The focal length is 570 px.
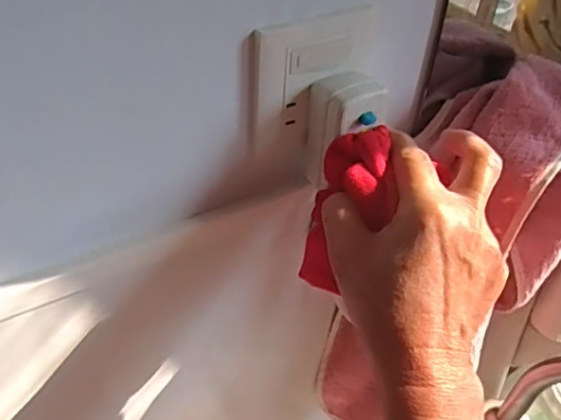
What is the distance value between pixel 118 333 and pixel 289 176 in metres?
0.15

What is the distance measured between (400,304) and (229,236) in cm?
14.6

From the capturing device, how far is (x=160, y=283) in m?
0.38

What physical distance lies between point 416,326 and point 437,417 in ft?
0.14

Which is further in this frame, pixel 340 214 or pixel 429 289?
pixel 340 214

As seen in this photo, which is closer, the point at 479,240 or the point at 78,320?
the point at 479,240

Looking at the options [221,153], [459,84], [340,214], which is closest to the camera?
[340,214]

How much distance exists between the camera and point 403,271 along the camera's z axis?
11.37 inches

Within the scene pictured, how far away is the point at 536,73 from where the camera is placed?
439 mm

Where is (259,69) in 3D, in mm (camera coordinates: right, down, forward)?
(-12, -81, 328)

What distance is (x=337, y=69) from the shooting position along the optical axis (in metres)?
0.35

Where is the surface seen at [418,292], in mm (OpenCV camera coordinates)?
(69, 41, 286)

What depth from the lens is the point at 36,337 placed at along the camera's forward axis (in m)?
0.34

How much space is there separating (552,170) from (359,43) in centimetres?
15.8

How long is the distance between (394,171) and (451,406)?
0.416 feet

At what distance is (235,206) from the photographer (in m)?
0.38

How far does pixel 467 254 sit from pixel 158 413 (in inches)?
11.65

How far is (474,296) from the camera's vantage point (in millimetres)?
302

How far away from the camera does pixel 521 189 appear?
389 millimetres

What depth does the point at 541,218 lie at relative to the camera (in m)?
0.47

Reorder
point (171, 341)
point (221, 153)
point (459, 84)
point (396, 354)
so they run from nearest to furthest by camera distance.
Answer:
point (396, 354)
point (221, 153)
point (171, 341)
point (459, 84)

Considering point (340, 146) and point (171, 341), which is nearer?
point (340, 146)

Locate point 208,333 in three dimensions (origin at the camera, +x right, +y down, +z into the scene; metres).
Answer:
(-0.055, 0.095, 0.440)
